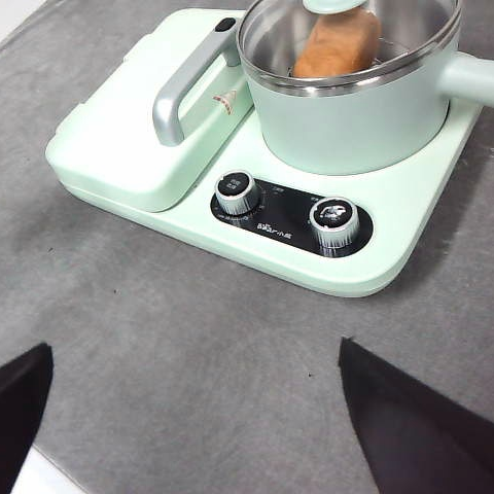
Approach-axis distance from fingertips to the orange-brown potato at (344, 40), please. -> 268 mm along the approach axis.
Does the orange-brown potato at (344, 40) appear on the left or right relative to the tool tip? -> That's right.
